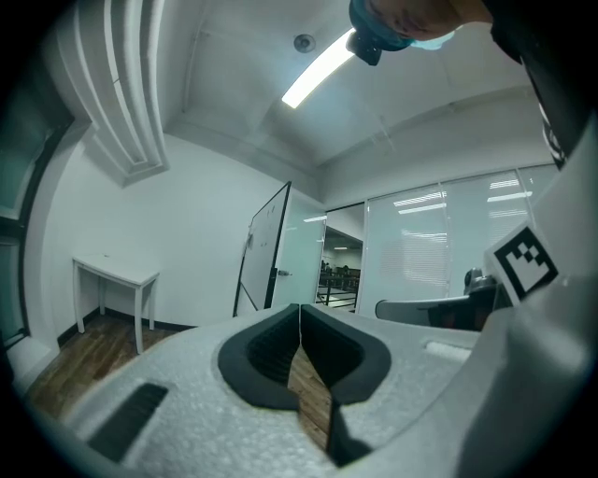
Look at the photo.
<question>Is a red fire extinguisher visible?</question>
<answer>No</answer>
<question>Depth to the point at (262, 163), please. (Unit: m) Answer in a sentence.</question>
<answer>The depth is 2.28 m.</answer>
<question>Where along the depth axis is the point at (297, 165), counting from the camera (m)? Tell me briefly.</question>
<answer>Roughly 2.73 m from the viewpoint.</answer>
